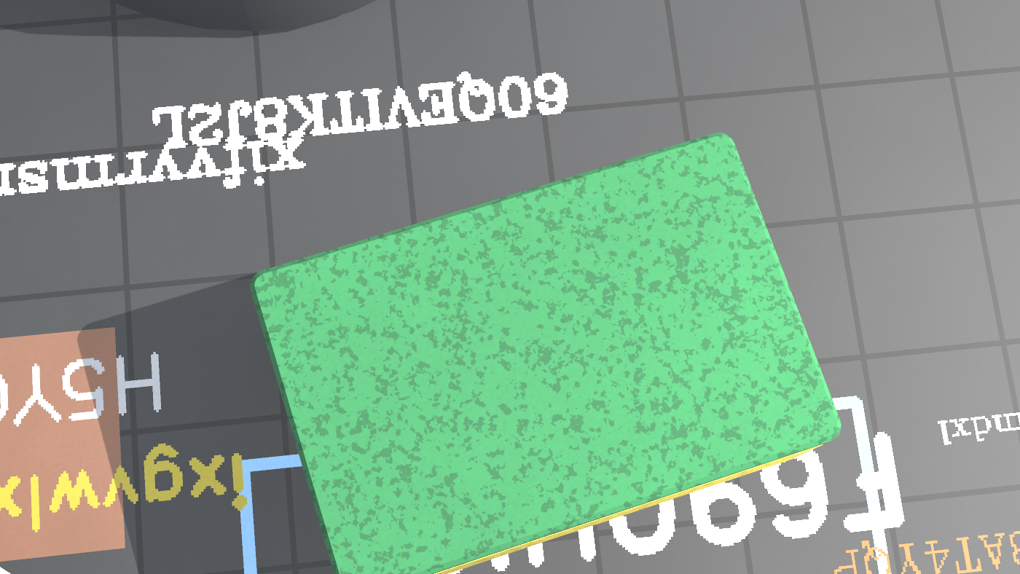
Tell me if the sponge located at (541, 362) is beyond 11cm from the camera. Answer yes or no.
yes
Tell me if the surface at (924, 342) is beyond 60cm from the camera. Answer yes or no.
no
Tell me if the surface at (686, 178) is beyond 40cm from the camera. Answer yes or no.
no
Tell me if the surface at (595, 222) is beyond 10cm from the camera. Answer yes or no.
yes
Tell me if the surface at (430, 421) is beyond 50cm from the camera. Answer yes or no.
no
Tell me if the surface at (343, 341) is beyond 10cm from the camera. Answer yes or no.
yes
